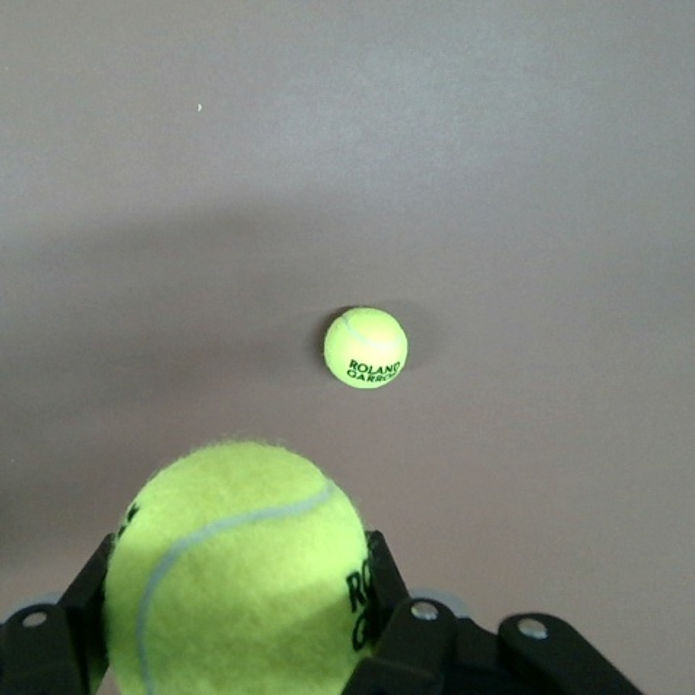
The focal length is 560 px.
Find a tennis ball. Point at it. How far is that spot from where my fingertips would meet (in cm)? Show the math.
Where the fingertips would meet: pixel (244, 553), depth ≈ 16.4 cm
Tennis ball: pixel (238, 578), depth ≈ 11.7 cm
Forward = object depth - fingertip depth = 11.7 - 16.4 = -4.7 cm
Right of the fingertips ≈ 0.2 cm
Down from the fingertips ≈ -1.2 cm
Total distance = √(forward² + right² + down²) = √((-4.7)² + 0.2² + (-1.2)²) = 4.9 cm
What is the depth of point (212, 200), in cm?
46.4
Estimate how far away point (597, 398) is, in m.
0.510
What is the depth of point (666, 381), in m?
0.504
